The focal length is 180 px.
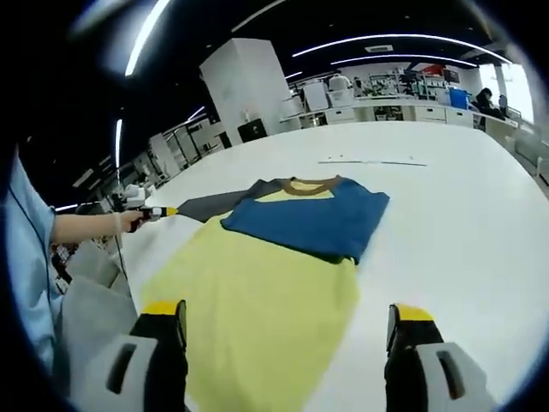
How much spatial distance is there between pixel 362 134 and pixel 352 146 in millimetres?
165

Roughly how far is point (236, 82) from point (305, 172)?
289.3cm

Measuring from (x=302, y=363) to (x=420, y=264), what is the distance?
6.38 inches

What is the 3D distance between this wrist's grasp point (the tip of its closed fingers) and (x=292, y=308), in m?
0.062

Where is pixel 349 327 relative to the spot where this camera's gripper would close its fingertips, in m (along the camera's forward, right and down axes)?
(0.012, 0.049, 0.044)

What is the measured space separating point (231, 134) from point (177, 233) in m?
3.007

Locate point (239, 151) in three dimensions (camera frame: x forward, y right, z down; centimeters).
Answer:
(110.9, -30.0, -45.6)

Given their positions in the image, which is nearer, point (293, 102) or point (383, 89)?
point (293, 102)

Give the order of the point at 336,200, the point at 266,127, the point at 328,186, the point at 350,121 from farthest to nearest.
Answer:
the point at 266,127
the point at 350,121
the point at 328,186
the point at 336,200

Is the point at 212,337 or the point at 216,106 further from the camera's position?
the point at 216,106

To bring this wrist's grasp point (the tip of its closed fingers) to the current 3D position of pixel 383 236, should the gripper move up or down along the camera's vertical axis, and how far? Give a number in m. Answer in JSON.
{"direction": "up", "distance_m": 0.034}

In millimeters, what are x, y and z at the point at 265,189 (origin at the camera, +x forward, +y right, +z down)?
(438, -48, -76)

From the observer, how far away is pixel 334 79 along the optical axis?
3.209 metres

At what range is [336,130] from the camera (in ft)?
2.639

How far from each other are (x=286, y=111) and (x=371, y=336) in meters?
2.818

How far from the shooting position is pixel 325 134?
76.9cm

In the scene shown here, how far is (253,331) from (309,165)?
1.453 ft

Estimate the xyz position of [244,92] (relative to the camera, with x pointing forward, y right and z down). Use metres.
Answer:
(2.314, -0.658, -2.055)

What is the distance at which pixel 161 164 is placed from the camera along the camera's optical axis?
4578mm

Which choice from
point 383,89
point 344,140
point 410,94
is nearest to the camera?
point 344,140

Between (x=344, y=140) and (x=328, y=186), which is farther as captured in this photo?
(x=344, y=140)

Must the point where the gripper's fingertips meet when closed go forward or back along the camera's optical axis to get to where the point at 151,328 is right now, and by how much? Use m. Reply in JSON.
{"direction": "back", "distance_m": 0.067}

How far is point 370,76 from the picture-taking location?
12.895ft

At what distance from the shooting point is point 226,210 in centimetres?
42.6

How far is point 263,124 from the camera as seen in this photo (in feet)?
8.244

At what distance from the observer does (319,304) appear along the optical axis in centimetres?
17.1

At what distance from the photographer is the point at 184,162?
5077 mm
